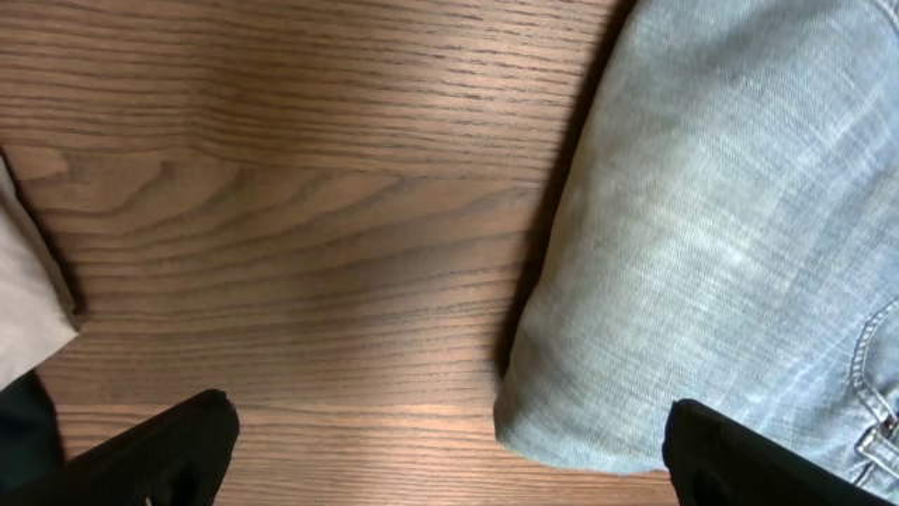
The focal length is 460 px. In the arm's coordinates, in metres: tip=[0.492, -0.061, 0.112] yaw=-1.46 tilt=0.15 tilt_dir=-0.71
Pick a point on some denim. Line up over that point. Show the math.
Denim: pixel (712, 300)
Going straight down, the gripper lands at: (421, 238)
Error right in the image ~ 0.122 m
Error up in the image ~ -0.020 m
Image right, in the arm's axes = (cos(yaw), sin(yaw)) = (cos(-1.46), sin(-1.46)) = (0.111, -0.994)
Image up, in the arm's axes = (-sin(yaw), cos(yaw)) = (0.994, 0.111)
Move = error right * image right + error up * image up = 0.122 * (0.111, -0.994) + (-0.020) * (0.994, 0.111) = (-0.006, -0.123) m
Goal = tip + move = (0.492, -0.061) + (-0.006, -0.123) = (0.486, -0.184) m
Distance to move = sqrt((-0.006)**2 + (-0.123)**2) = 0.123 m
Lined up before moving (within 0.02 m)? 0.123 >= 0.02, so no
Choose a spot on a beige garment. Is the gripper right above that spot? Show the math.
Beige garment: pixel (38, 331)
Going straight down, the gripper lands at: (421, 238)
Error right in the image ~ -0.156 m
Error up in the image ~ -0.029 m
Image right, in the arm's axes = (cos(yaw), sin(yaw)) = (cos(-1.46), sin(-1.46)) = (0.111, -0.994)
Image up, in the arm's axes = (-sin(yaw), cos(yaw)) = (0.994, 0.111)
Move = error right * image right + error up * image up = -0.156 * (0.111, -0.994) + (-0.029) * (0.994, 0.111) = (-0.046, 0.152) m
Goal = tip + move = (0.492, -0.061) + (-0.046, 0.152) = (0.446, 0.091) m
Distance to move = sqrt((-0.046)**2 + 0.152**2) = 0.159 m
Lined up (within 0.02 m)? 0.159 >= 0.02, so no
